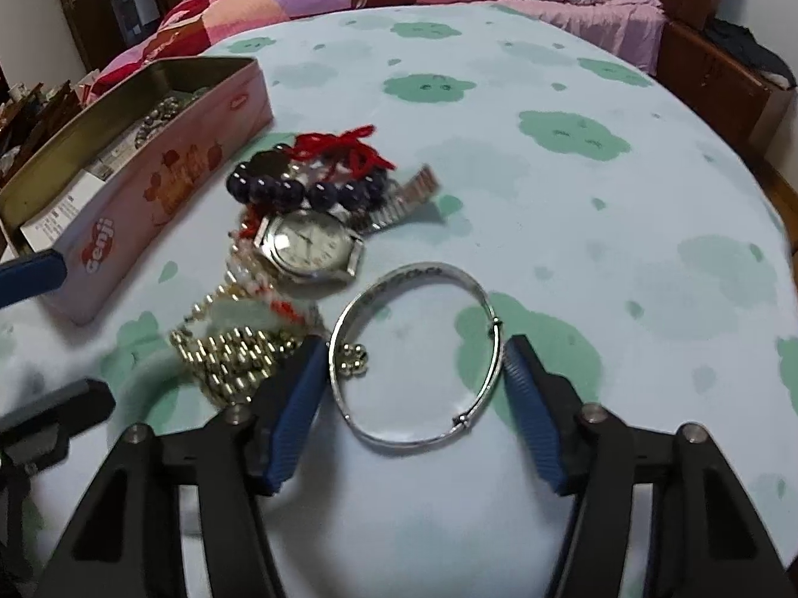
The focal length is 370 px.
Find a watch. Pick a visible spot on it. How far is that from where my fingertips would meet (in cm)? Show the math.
Where the fingertips would meet: pixel (414, 351), depth ~ 12.9 cm
Watch: pixel (308, 244), depth ~ 14.4 cm
Ahead = object depth - fingertip depth = 14.4 - 12.9 = 1.5 cm
Right of the fingertips ~ -4.3 cm
Down from the fingertips ~ -3.9 cm
Straight-line distance = sqrt(ahead**2 + right**2 + down**2) = sqrt(1.5**2 + (-4.3)**2 + (-3.9)**2) = 6.0 cm
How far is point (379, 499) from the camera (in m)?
0.094
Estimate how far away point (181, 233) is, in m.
0.169
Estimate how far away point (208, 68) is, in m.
0.228
